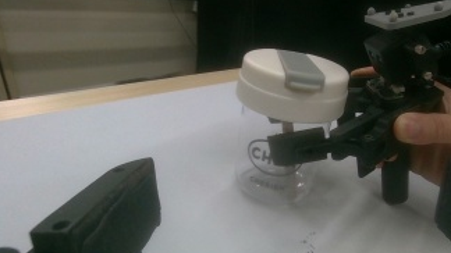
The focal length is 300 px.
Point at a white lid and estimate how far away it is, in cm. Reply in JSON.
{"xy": [294, 92], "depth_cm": 19.6}
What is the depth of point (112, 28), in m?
1.472
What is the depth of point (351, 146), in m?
0.193
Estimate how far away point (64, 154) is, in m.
0.273
